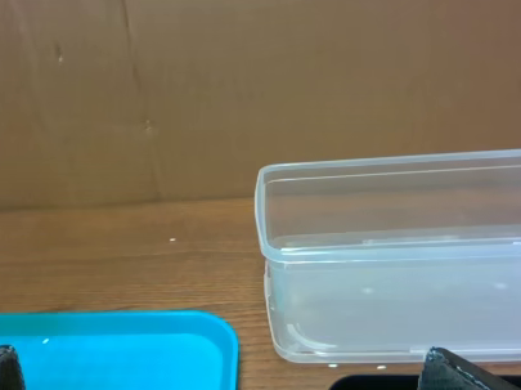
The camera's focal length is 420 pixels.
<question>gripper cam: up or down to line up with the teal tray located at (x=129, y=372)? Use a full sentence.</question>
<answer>To line up on the teal tray, the camera view shows the gripper should go down.</answer>
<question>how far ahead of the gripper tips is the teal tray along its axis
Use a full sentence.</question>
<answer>The along-axis distance from the fingertips to the teal tray works out to 18.5 centimeters.</answer>
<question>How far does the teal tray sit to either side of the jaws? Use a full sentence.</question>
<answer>The sideways correction needed to align the end effector with the teal tray is 7.5 centimeters left.</answer>
